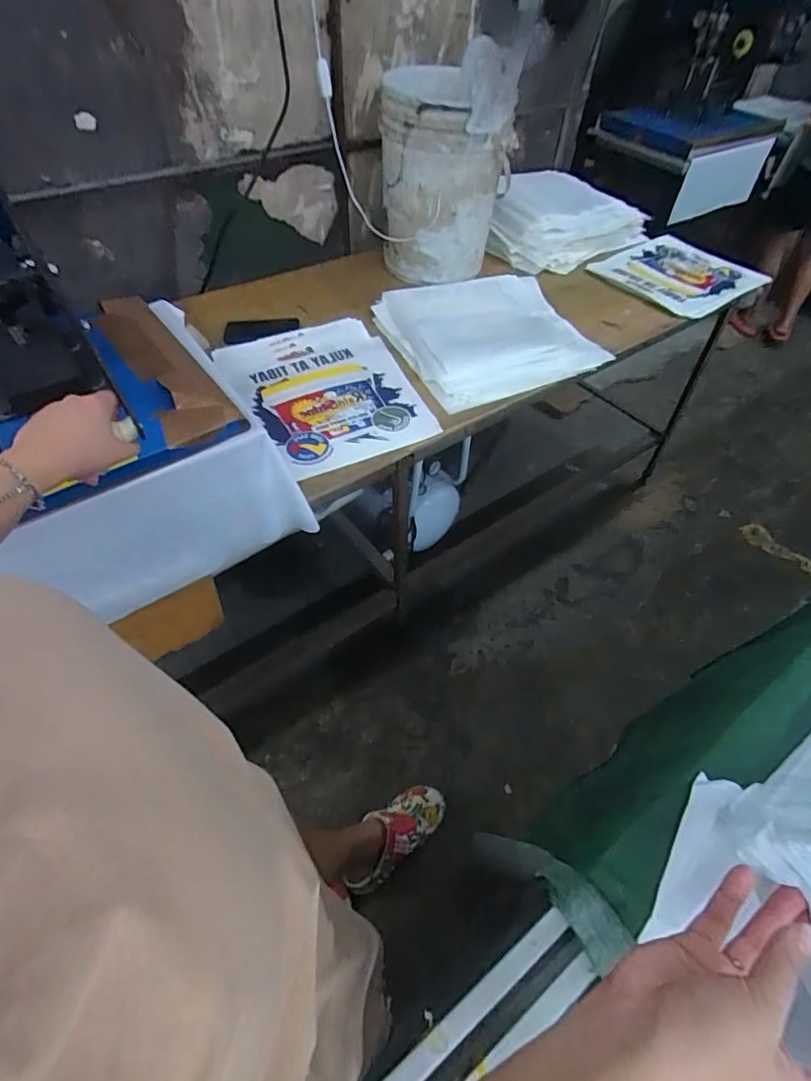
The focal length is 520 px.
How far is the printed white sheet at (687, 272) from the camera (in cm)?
139.0
